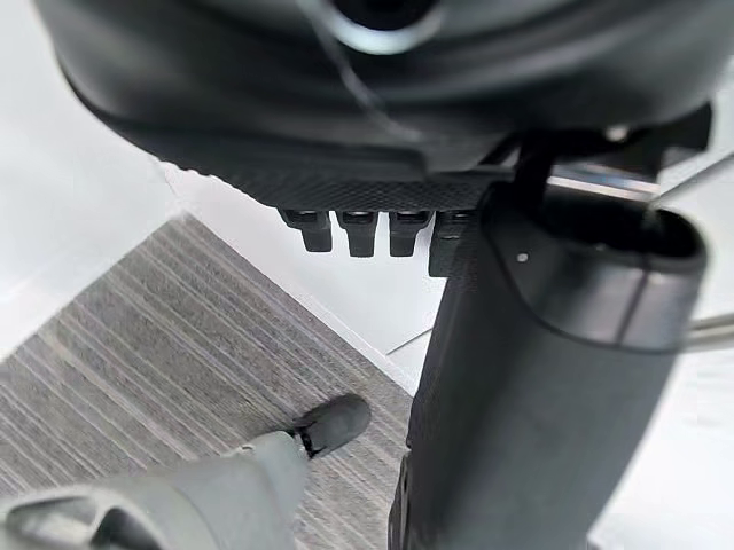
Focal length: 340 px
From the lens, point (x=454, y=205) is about 7.2 cm away.
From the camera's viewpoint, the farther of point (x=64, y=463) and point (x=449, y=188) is point (x=64, y=463).
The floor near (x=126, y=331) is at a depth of 53.8 cm.
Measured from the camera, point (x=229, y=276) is 58.7 cm away.
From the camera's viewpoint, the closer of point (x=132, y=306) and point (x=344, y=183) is point (x=344, y=183).
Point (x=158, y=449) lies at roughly 50.6 cm from the camera.
